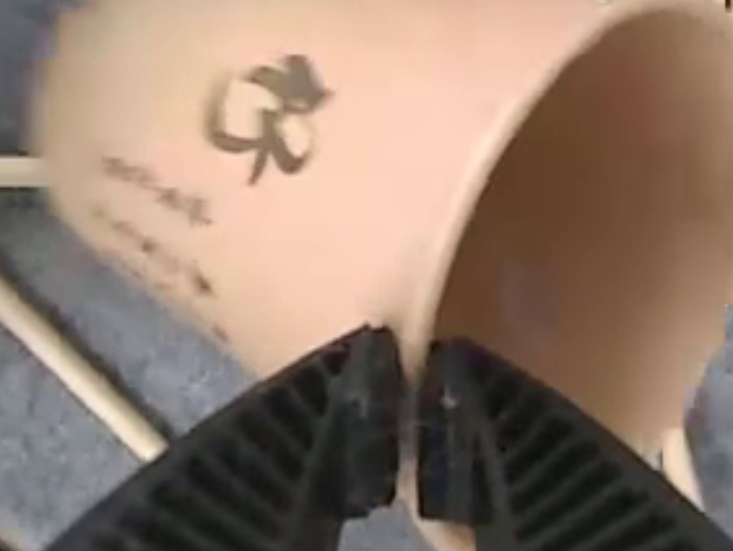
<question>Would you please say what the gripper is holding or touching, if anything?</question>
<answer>The rim of a pinkish-beige cup</answer>
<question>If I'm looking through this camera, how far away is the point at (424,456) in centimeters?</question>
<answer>Around 12.5 cm.</answer>
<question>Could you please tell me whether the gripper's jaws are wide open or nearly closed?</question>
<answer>Nearly closed</answer>
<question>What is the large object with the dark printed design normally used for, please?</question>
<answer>Holding drinks</answer>
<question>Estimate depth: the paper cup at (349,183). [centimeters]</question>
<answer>Around 15.2 cm.</answer>
